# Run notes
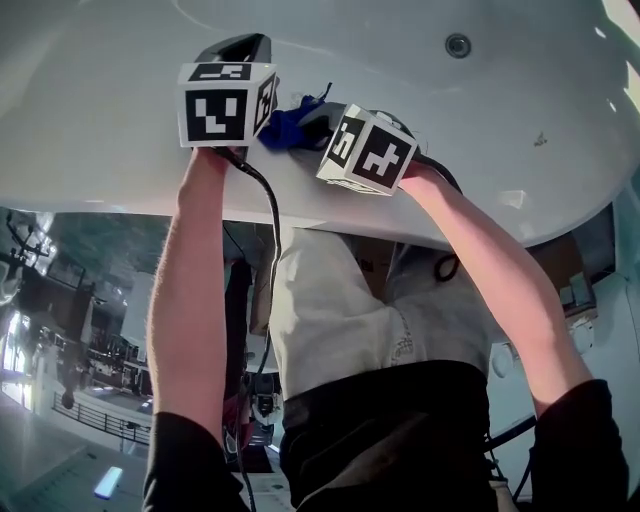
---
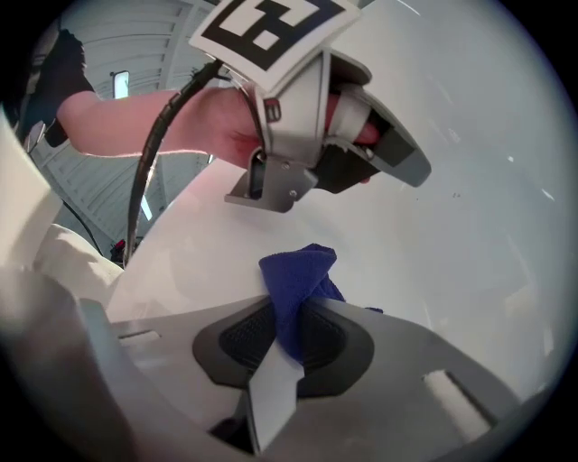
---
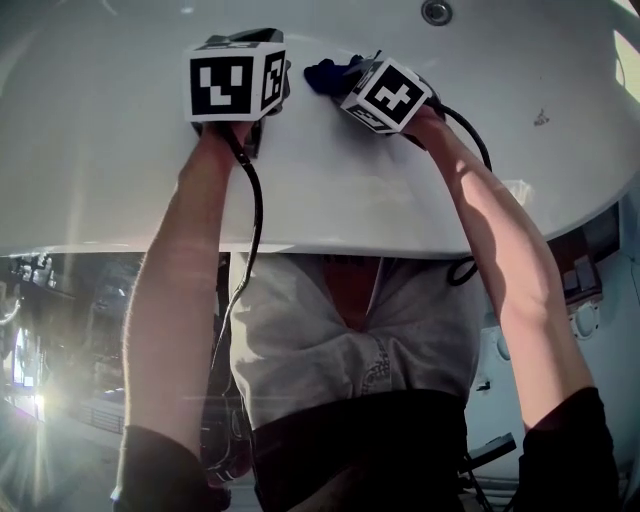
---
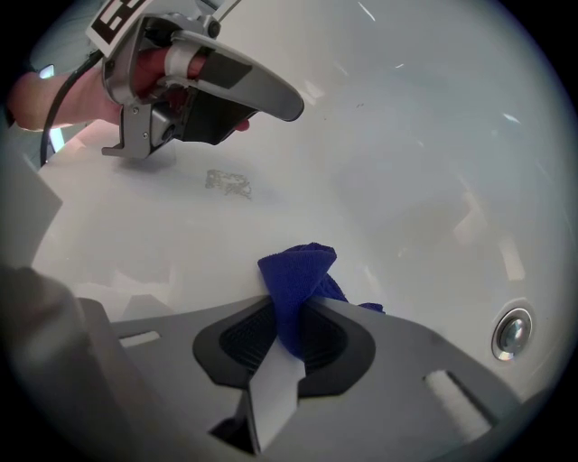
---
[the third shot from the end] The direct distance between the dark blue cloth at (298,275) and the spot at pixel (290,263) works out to 0.9 cm.
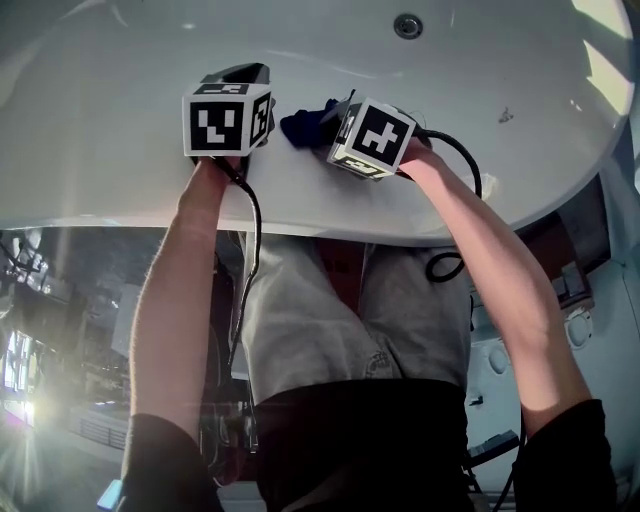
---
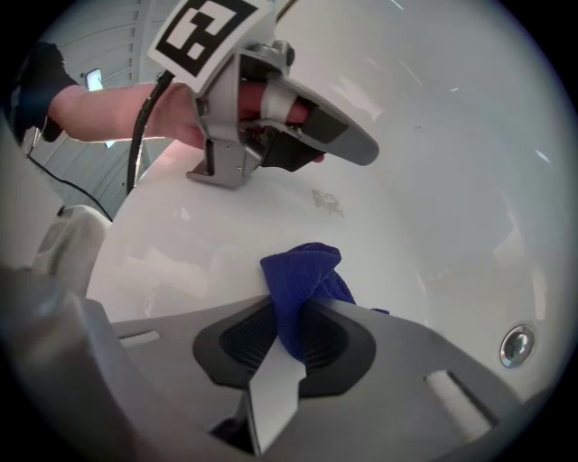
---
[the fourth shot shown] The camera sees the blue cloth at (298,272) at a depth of 10.0 cm.
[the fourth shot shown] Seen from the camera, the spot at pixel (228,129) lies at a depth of 10.5 cm.
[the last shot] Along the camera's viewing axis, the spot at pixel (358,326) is 5.7 cm out.
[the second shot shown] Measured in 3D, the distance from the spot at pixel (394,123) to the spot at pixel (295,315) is 15.1 cm.
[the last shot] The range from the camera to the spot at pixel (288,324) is 9.3 cm.
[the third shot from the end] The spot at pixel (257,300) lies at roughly 9.4 cm from the camera.
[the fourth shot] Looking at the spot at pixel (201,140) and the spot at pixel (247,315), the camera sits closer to the spot at pixel (247,315).
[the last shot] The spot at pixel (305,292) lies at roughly 9.7 cm from the camera.
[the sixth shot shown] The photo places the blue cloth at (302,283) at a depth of 9.9 cm.
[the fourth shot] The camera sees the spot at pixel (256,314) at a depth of 7.7 cm.
